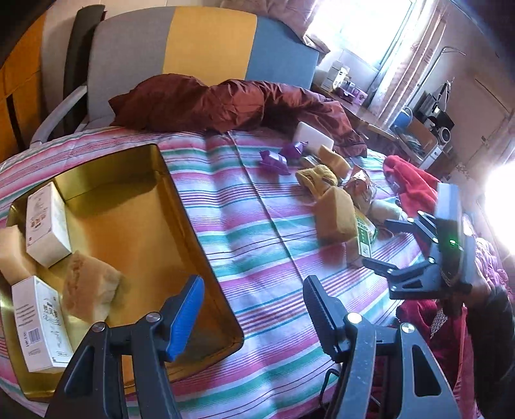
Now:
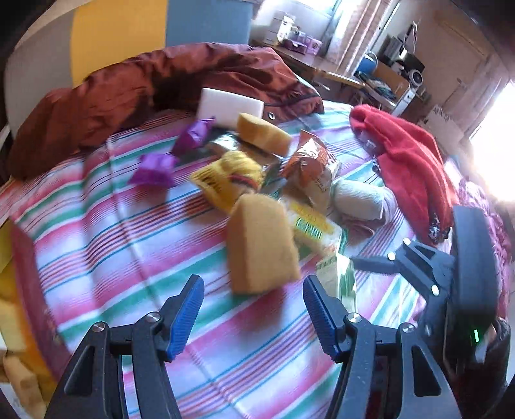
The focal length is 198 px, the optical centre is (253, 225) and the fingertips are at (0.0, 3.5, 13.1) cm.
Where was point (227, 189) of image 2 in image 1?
[319, 184]
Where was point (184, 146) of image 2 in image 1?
[290, 154]
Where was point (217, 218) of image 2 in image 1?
[307, 201]
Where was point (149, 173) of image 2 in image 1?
[275, 162]
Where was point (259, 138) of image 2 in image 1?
[333, 163]
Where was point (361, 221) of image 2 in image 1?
[386, 226]
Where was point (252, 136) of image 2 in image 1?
[329, 161]
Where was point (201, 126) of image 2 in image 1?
[301, 145]
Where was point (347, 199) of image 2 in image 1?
[379, 210]
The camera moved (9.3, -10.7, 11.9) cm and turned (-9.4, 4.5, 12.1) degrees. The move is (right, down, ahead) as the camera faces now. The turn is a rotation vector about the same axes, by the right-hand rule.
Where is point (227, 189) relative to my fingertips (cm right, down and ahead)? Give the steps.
Same point in image 1: (319, 184)
Lens distortion: too large to triangulate
Depth by eye ~ 19.2 cm
Right of the camera = (x - centre x) * depth / focal length = (227 - 253) * 19.2 / 198 = -2.5 cm
Down from the camera = (y - centre y) * depth / focal length = (189 - 225) * 19.2 / 198 = -3.5 cm
Offset = (right, down, depth) - fingertips = (-2.5, -3.5, 19.2) - (0.0, 3.5, 13.1) = (-2.5, -7.0, 6.1) cm
Would the fingertips close on that exact spot? no
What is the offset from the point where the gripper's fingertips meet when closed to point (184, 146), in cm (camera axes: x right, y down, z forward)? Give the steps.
Same point in image 1: (290, 154)
Lens distortion: too large to triangulate
Depth by eye ~ 22.3 cm
Right of the camera ~ -8.6 cm
Down from the camera ~ -9.9 cm
Offset = (right, down, depth) - fingertips = (-8.6, -9.9, 22.3) - (0.0, 3.5, 13.1) = (-8.6, -13.4, 9.2) cm
Would the fingertips close on that exact spot? no
